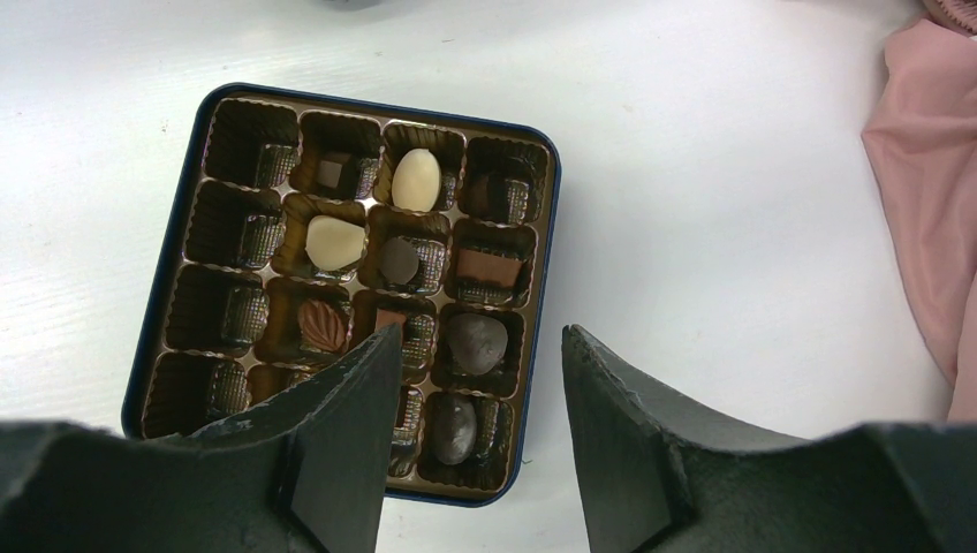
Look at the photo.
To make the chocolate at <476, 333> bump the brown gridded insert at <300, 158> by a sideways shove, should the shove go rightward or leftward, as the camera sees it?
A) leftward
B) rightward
A)
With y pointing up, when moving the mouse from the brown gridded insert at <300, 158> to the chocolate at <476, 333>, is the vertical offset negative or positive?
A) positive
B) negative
B)
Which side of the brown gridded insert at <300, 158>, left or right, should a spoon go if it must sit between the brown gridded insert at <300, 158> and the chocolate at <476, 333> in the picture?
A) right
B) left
A)
